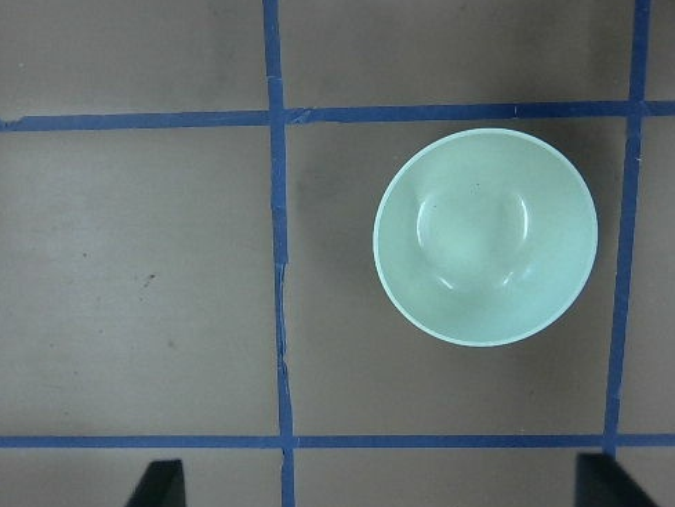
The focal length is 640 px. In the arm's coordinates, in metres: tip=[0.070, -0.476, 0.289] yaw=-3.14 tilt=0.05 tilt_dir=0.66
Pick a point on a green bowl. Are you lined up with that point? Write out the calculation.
Green bowl: pixel (486, 235)
Where the gripper would land: (362, 261)
Gap right in the image ≈ 0.086 m
Gap up in the image ≈ 0.019 m
Image right, in the arm's axes = (cos(yaw), sin(yaw)) = (cos(-3.14), sin(-3.14)) = (-1.000, -0.002)
Image up, in the arm's axes = (-sin(yaw), cos(yaw)) = (0.002, -1.000)
Move = gap right × image right + gap up × image up = 0.086 × (-1.000, -0.002) + 0.019 × (0.002, -1.000) = (-0.086, -0.019) m
New position = tip + move = (0.070, -0.476) + (-0.086, -0.019) = (-0.016, -0.495) m
Distance to move = √((-0.086)² + (-0.019)²) = 0.088 m
Lined up (within 0.02 m)? 0.088 ≥ 0.02, so no
